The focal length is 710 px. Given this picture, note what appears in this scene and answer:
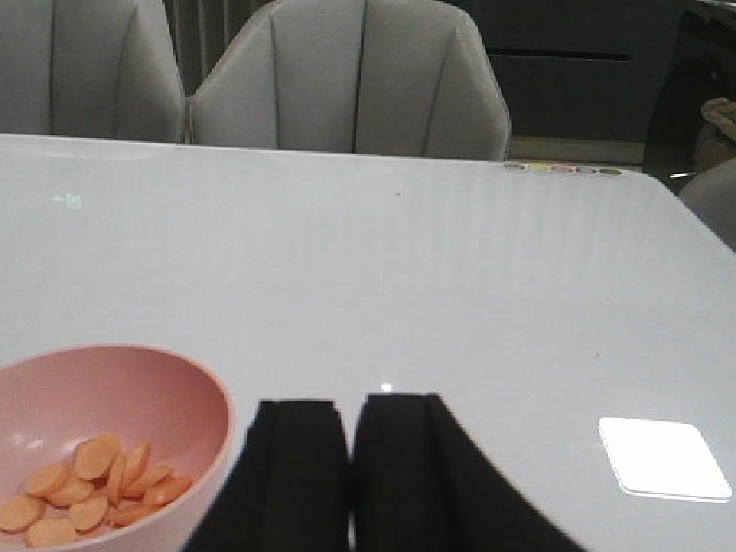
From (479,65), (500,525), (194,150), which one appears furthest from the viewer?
(479,65)

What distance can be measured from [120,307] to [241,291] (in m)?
0.089

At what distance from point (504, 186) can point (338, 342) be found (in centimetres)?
37.1

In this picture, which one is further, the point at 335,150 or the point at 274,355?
the point at 335,150

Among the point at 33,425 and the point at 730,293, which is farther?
the point at 730,293

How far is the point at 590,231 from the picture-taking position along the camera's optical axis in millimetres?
688

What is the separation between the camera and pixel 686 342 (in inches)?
20.32

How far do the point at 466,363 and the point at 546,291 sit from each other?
131 millimetres

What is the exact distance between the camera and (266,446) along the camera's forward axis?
10.3cm

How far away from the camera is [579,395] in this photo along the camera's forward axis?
451mm

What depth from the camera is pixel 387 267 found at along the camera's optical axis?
593 millimetres

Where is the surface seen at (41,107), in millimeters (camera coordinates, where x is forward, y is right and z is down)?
(1131, -531, -274)

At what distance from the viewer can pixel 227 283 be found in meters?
0.554

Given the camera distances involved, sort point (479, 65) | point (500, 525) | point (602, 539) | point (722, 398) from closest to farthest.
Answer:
point (500, 525)
point (602, 539)
point (722, 398)
point (479, 65)

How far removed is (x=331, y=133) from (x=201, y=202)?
0.473 meters

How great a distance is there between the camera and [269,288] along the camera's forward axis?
548 millimetres

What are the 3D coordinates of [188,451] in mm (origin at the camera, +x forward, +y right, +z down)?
(361, -91, 89)

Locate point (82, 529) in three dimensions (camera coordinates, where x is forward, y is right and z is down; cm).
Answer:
(32.0, -12.9, 11.5)

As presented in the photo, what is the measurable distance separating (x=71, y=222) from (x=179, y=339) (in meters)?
0.232

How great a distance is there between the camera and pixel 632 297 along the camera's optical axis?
572 mm

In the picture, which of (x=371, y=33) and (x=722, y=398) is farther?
(x=371, y=33)

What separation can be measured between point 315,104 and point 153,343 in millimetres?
723

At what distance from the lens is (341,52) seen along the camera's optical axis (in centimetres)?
111.6
